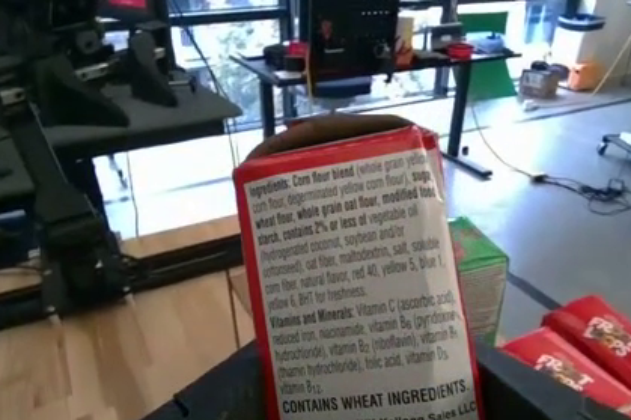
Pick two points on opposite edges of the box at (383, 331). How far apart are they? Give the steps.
True size ≈ 3.7 cm
Edge pixels: (258, 349), (465, 320)
Size in pixels = √((465 − 258)² + (349 − 320)²) = 209 px
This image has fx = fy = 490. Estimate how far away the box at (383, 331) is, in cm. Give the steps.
Distance from the camera = focal length × true size ÷ size in pixels = 490 × 3.7 ÷ 209 = 8.7 cm
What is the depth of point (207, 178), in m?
3.158
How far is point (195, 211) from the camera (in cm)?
278.4
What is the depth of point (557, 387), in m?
0.078
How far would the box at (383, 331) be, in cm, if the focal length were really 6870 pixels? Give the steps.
Distance from the camera = focal length × true size ÷ size in pixels = 6870 × 3.7 ÷ 209 = 121.6 cm
